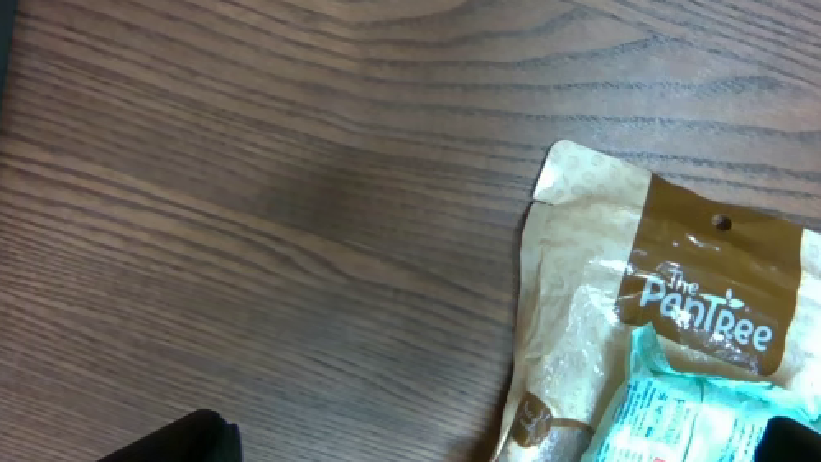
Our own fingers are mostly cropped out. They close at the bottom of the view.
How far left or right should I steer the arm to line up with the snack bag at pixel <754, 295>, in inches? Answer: Right 4 inches.
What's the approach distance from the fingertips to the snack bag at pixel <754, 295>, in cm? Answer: 11 centimeters.
